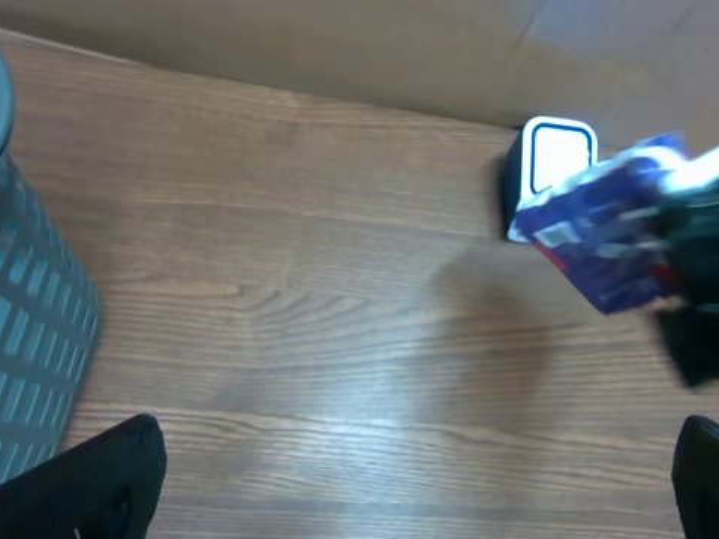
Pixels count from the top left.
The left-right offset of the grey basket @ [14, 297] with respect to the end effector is twenty-four centimetres left.
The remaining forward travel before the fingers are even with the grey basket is eighteen centimetres.
